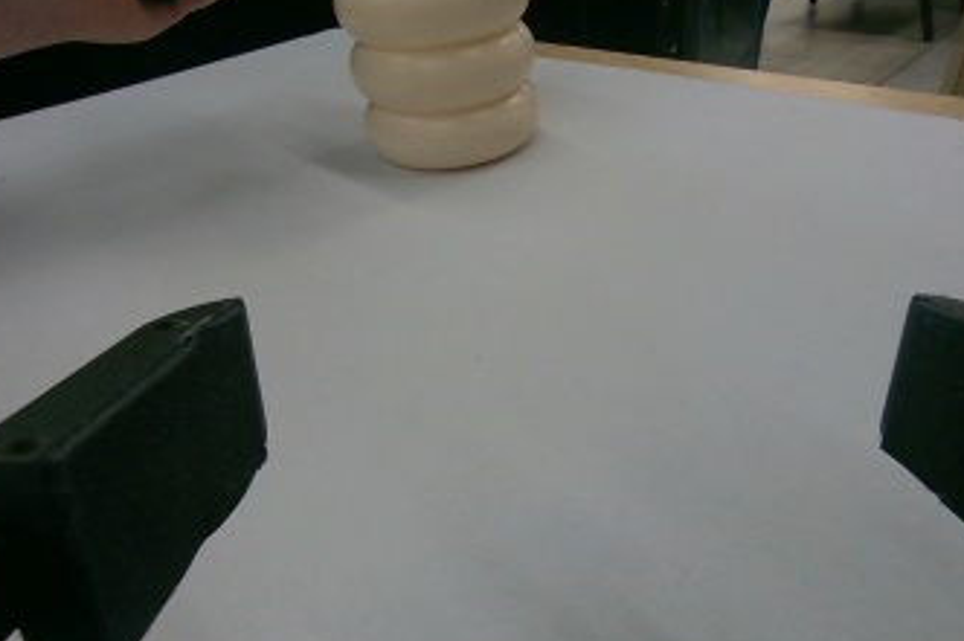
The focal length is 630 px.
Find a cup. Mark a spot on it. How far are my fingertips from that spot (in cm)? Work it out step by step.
Where the fingertips would meet: at (577, 367), depth ≈ 11.2 cm
Cup: at (445, 73), depth ≈ 31.6 cm
Forward = object depth − fingertip depth = 31.6 − 11.2 = 20.4 cm
Right of the fingertips ≈ -5.0 cm
Down from the fingertips ≈ -13.5 cm
Straight-line distance = √(forward² + right² + down²) = √(20.4² + (-5.0)² + (-13.5)²) = 25.0 cm
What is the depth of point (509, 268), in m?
0.267
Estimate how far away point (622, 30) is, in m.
1.476
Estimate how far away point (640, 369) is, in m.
0.210
